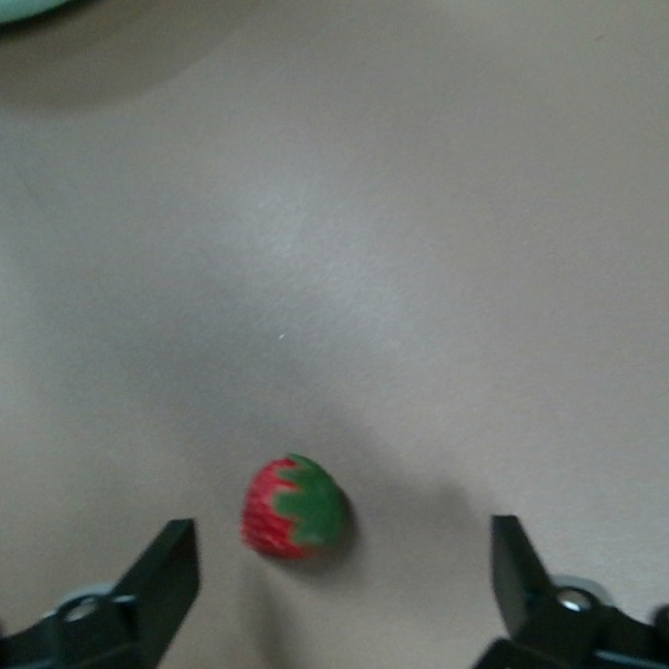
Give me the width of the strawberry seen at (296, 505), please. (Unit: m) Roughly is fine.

0.03 meters.

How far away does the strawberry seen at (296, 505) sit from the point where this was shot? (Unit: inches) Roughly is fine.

6 inches.

